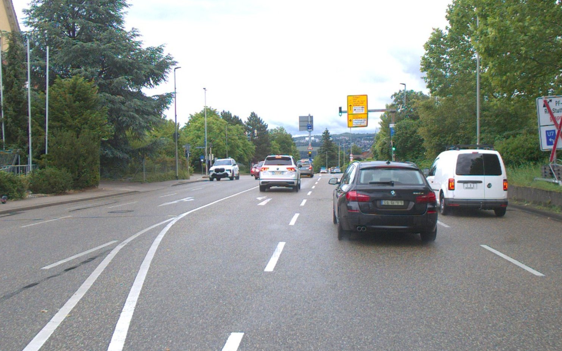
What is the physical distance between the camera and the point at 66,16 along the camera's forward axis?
135 ft

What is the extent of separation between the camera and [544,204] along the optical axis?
732 inches

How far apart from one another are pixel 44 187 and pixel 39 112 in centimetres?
551

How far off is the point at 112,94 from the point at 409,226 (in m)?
34.7

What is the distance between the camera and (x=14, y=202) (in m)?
23.9

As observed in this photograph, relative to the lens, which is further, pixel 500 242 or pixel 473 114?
pixel 473 114

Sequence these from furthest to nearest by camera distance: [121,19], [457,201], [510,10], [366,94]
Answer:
1. [366,94]
2. [121,19]
3. [510,10]
4. [457,201]

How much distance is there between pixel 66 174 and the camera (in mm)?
29394

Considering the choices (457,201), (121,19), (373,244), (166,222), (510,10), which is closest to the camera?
(373,244)

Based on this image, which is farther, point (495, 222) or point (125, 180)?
point (125, 180)

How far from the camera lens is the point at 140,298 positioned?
269 inches

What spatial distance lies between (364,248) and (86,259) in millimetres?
4577

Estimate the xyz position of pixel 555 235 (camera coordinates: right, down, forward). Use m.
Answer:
(5.64, 1.19, 12.59)

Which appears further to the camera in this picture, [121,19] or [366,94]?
[366,94]

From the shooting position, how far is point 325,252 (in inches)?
399

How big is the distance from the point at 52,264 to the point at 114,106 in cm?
3141

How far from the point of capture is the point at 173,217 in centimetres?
1599

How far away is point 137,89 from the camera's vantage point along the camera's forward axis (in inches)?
1876

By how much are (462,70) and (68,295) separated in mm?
27811

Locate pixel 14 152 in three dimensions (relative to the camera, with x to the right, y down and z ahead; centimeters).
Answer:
(-1374, -113, 3131)

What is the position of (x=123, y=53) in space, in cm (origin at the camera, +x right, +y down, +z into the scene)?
(-1024, -761, 3943)

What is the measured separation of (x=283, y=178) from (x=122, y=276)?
19833 mm

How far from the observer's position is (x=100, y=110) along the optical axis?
129 ft
